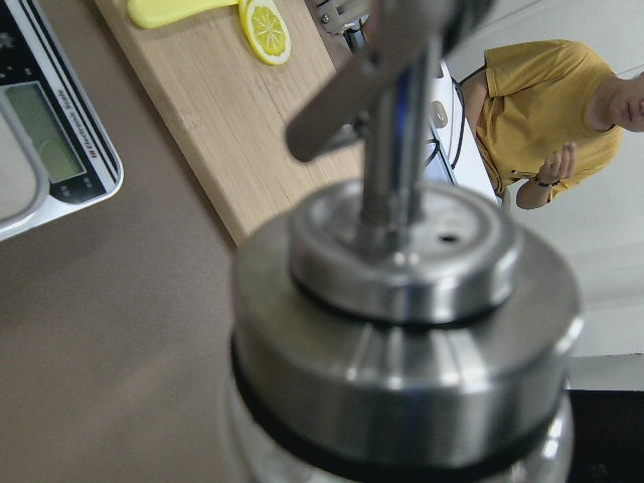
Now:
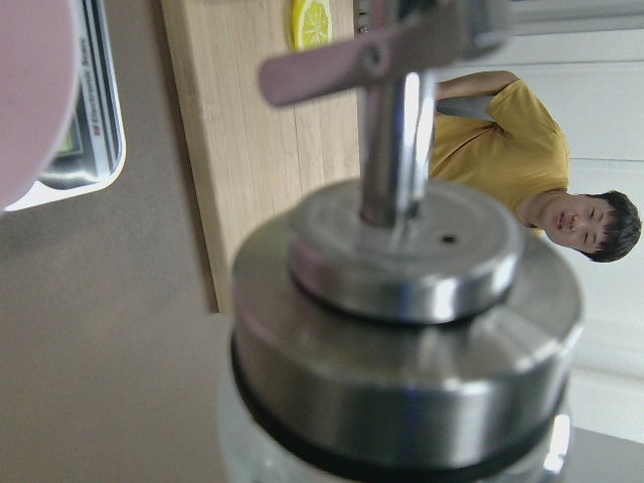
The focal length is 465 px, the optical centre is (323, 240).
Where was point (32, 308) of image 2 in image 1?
[91, 302]
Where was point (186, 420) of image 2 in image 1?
hidden
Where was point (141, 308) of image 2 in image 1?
[185, 293]
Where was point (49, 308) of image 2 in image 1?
[105, 301]
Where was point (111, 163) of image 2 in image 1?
[113, 176]
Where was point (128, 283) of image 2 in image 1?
[166, 273]
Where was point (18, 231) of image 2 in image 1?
[62, 246]
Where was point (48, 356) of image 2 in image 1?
[115, 339]
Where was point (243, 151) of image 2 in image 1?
[233, 146]
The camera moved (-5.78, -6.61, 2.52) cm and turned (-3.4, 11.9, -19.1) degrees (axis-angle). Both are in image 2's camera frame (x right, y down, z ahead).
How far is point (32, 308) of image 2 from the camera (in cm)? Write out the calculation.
Match in image 1: (91, 302)
Lens distortion: small
With the camera's turn undone = (91, 302) rotated by (3.4, -11.9, 19.1) degrees = (-48, 173)
Parallax in y = 173 - 308 = -135 px
Pixels from centre = 173 - 240 = -67 px
Depth = (focal length * move down - pixels from centre * move ahead) / parallax = (465 * (-6.61) - (-67) * 2.52) / (-135) = (-3073.65 - (-168.84)) / (-135) = -2904.81 / (-135) = 21.5 cm
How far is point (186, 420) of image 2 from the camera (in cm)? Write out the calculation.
Match in image 1: hidden, so can't triangulate
Estimated depth ≈ 32.2 cm
